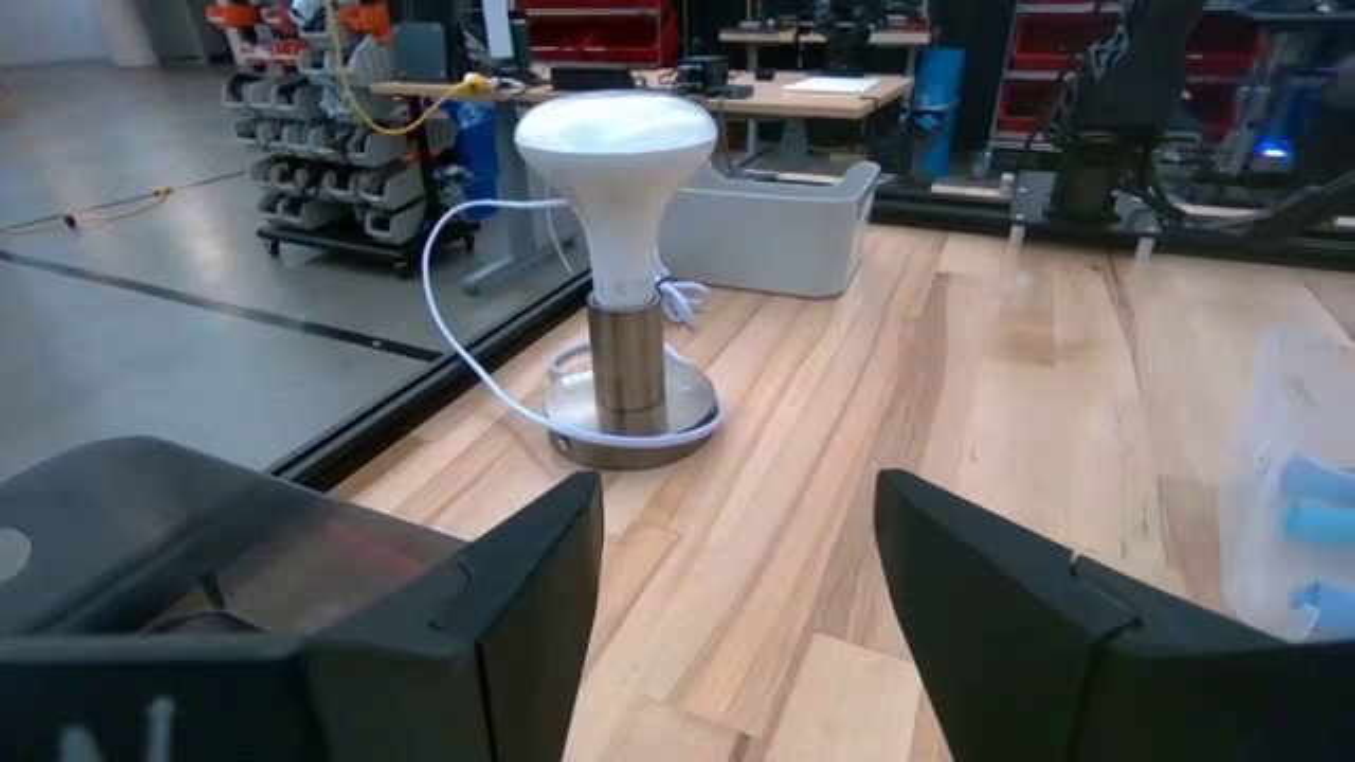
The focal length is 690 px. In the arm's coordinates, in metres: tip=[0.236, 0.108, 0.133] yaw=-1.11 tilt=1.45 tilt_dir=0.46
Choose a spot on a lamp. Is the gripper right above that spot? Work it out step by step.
Lamp: pixel (615, 147)
Where the gripper would land: below the image
Error right in the image ≈ -0.040 m
Error up in the image ≈ 0.217 m
Image right, in the arm's axes = (cos(yaw), sin(yaw)) = (cos(-1.11), sin(-1.11)) = (0.445, -0.896)
Image up, in the arm's axes = (-sin(yaw), cos(yaw)) = (0.896, 0.445)
Move = error right * image right + error up * image up = -0.040 * (0.445, -0.896) + 0.217 * (0.896, 0.445) = (0.177, 0.132) m
Goal = tip + move = (0.236, 0.108) + (0.177, 0.132) = (0.413, 0.240) m
Length of the move = sqrt(0.177^2 + 0.132^2) = 0.221 m
Lined up (within 0.02 m)? 0.221 >= 0.02, so no
